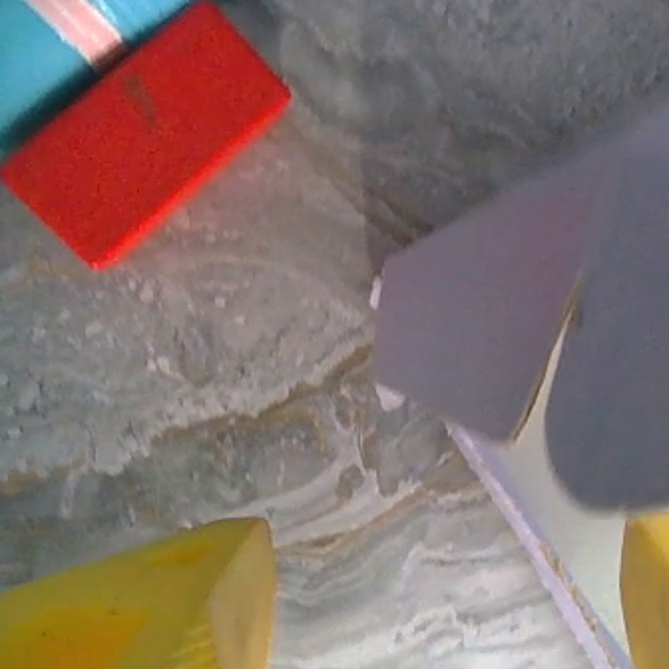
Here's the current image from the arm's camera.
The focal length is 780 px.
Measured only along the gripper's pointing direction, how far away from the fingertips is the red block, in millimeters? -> 93
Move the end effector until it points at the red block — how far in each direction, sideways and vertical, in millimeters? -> left by 72, up by 18
